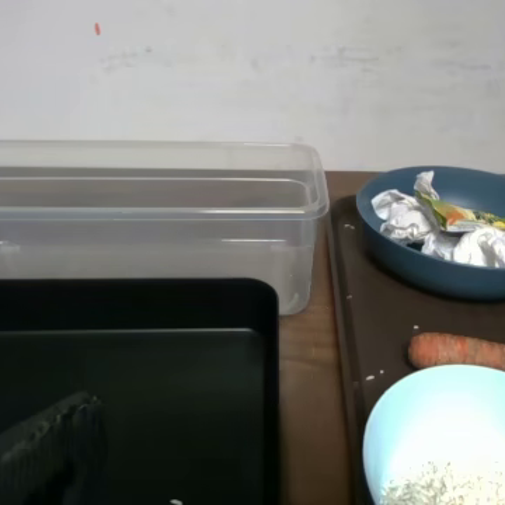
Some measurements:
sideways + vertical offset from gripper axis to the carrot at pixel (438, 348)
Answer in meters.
right by 0.083 meters / down by 0.119 meters
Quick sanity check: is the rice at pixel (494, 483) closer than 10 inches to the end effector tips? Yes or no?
yes
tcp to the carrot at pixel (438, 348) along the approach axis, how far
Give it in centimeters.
17.6 centimeters
